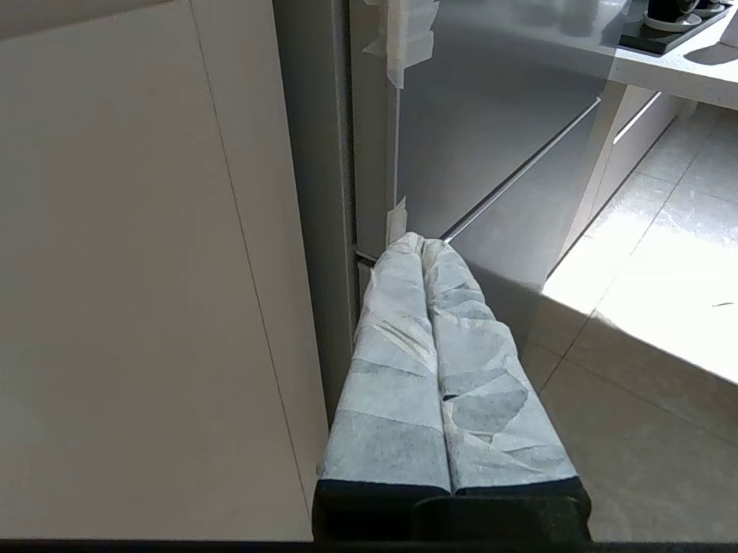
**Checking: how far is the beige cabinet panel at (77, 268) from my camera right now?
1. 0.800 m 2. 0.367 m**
2. 0.367 m

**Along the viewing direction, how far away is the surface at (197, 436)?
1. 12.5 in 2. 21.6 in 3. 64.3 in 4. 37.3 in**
2. 21.6 in

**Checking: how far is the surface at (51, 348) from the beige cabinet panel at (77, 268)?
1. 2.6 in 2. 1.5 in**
1. 2.6 in

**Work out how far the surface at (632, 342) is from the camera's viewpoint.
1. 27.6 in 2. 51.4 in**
2. 51.4 in

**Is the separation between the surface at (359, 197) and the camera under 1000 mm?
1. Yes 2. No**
1. Yes

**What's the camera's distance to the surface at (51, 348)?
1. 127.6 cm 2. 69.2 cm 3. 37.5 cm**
3. 37.5 cm

